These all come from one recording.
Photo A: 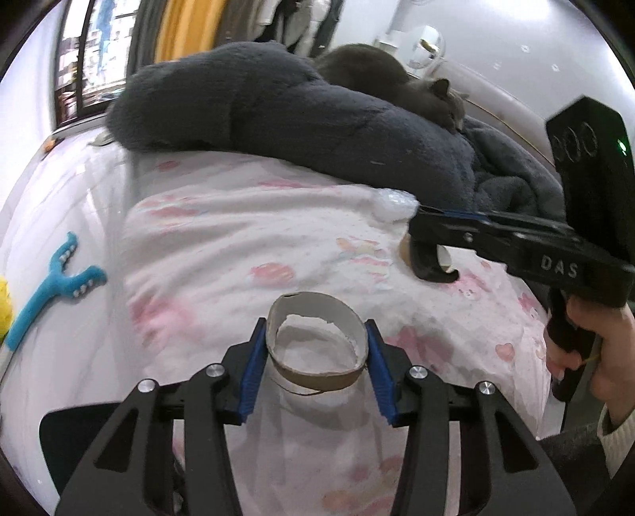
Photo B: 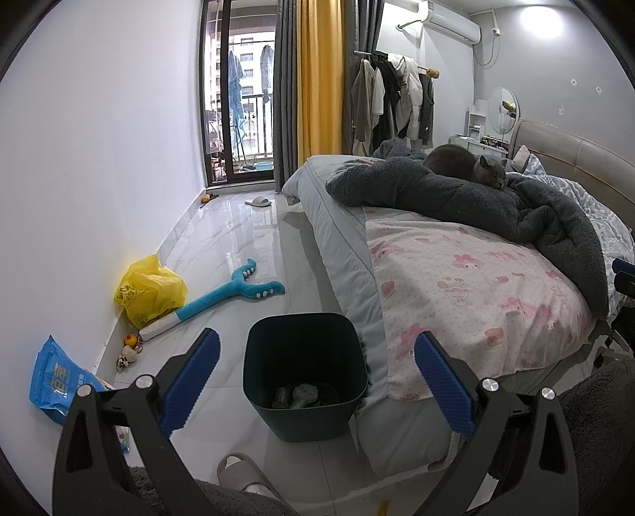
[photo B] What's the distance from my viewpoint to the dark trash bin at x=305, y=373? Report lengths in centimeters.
63.2 centimeters
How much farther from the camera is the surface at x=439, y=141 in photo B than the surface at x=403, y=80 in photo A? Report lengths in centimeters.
192.5 centimeters
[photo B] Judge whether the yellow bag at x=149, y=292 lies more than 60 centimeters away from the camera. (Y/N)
Y
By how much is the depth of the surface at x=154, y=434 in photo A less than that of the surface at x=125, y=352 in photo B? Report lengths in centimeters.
60.5 centimeters
